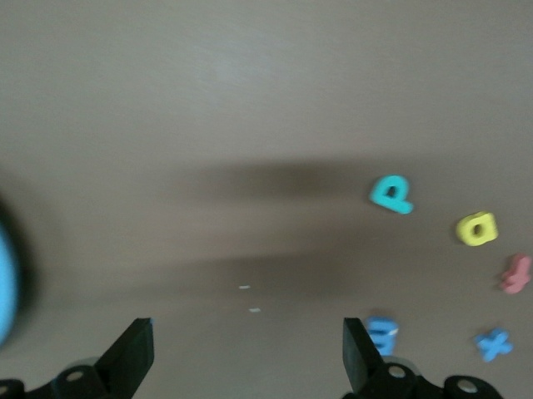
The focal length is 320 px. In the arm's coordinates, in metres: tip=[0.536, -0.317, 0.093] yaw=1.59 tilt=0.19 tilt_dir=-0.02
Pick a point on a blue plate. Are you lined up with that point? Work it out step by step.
Blue plate: at (8, 261)
Going straight down, the gripper lands at: (257, 244)
Gap right in the picture ~ -0.192 m
Gap up in the picture ~ -0.002 m
Picture right, in the arm's axes = (cos(yaw), sin(yaw)) = (cos(1.59), sin(1.59)) = (-0.019, 1.000)
Picture up, in the arm's axes = (-sin(yaw), cos(yaw)) = (-1.000, -0.019)
Move = gap right * picture right + gap up * picture up = -0.192 * (-0.019, 1.000) + (-0.002) * (-1.000, -0.019) = (0.006, -0.192) m
New position = tip + move = (0.536, -0.317) + (0.006, -0.192) = (0.542, -0.509) m
Distance to move = sqrt(0.006**2 + (-0.192)**2) = 0.192 m
Lined up (within 0.02 m)? 0.192 >= 0.02, so no
